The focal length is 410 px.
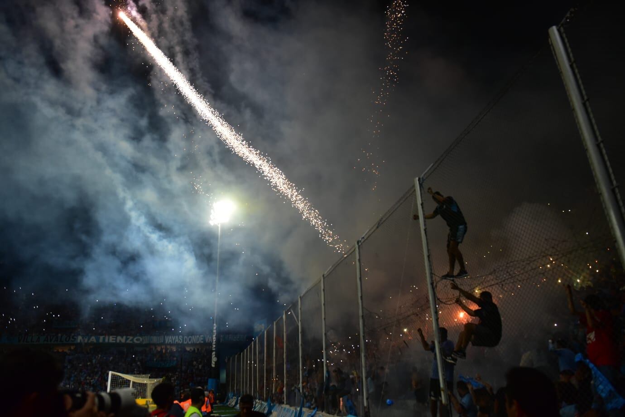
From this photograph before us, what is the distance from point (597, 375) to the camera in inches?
139

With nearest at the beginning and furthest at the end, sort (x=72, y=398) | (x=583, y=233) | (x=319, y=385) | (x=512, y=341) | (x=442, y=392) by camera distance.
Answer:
(x=72, y=398) < (x=583, y=233) < (x=512, y=341) < (x=442, y=392) < (x=319, y=385)

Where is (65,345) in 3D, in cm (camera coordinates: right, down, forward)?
(-2642, 1461, 4400)

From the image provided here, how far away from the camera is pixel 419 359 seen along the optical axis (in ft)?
22.6

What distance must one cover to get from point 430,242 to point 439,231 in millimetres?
247

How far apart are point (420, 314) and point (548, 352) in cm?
252

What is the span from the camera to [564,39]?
367cm

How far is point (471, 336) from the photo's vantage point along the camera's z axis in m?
4.98

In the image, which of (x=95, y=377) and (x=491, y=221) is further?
(x=95, y=377)

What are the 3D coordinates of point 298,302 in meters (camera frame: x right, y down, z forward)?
(-0.44, 2.99, 13.14)

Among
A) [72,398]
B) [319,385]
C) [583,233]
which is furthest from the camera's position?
[319,385]

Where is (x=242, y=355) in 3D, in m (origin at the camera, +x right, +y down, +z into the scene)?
(-5.11, 10.64, 29.88)

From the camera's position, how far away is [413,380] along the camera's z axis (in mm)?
6855

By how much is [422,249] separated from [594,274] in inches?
106

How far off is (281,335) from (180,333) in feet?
118

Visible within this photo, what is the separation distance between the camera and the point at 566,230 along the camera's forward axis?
3.62m

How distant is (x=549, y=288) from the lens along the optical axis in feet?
12.5

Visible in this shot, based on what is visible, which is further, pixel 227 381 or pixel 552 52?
pixel 227 381

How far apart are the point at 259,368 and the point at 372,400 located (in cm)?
1469

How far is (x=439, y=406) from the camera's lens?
5.26 meters

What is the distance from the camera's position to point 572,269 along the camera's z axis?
3.59 meters

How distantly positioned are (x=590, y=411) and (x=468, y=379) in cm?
171

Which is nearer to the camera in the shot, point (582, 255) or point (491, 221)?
point (582, 255)
